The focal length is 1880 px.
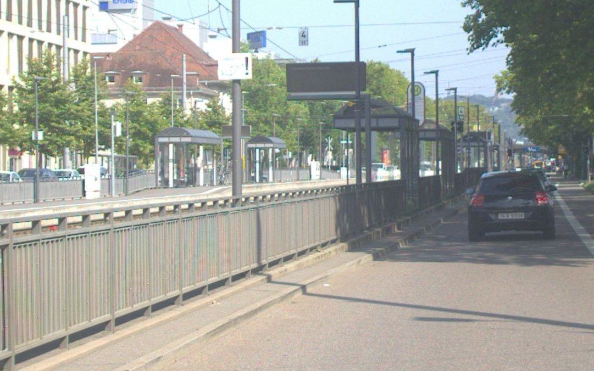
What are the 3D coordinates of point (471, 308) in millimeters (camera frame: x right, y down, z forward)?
(1923, 1351, 20830)

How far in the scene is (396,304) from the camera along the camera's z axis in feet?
68.9

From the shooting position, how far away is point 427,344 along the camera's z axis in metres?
16.5

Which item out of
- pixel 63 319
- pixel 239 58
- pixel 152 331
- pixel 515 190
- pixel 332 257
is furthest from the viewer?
pixel 515 190

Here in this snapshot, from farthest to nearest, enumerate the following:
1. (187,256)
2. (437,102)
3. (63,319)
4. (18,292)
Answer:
(437,102) > (187,256) > (63,319) > (18,292)

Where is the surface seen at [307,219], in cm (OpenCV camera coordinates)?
(14, 47, 2559)

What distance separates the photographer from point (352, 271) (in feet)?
85.0

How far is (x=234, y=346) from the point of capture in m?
15.8

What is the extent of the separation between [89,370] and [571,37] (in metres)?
67.0

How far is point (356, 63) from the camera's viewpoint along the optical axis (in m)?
39.6

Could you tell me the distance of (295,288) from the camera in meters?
21.8

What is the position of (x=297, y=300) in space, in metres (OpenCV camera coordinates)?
(0.00, 1.22, 20.05)

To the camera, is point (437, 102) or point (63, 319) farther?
point (437, 102)

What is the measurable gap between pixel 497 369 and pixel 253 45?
27.7ft

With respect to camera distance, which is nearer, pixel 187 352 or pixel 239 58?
pixel 187 352

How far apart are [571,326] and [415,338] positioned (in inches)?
82.2

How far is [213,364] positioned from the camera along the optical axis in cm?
1424

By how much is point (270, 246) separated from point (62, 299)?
9.33 metres

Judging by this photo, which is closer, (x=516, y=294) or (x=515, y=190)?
(x=516, y=294)

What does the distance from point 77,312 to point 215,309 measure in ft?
16.1

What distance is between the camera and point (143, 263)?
1536 cm

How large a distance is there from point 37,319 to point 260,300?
25.1 feet

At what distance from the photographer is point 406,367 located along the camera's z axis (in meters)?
14.6
